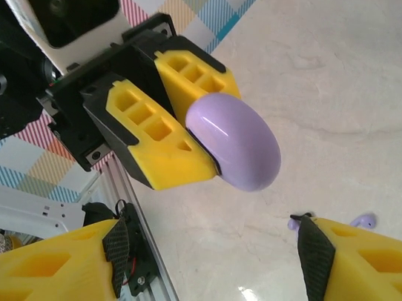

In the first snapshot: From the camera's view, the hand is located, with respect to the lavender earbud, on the left.
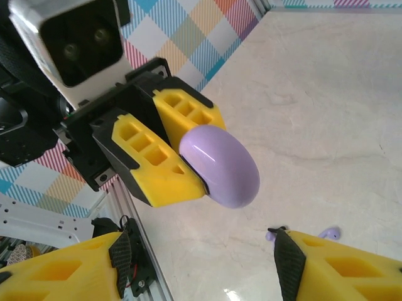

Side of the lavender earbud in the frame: right.
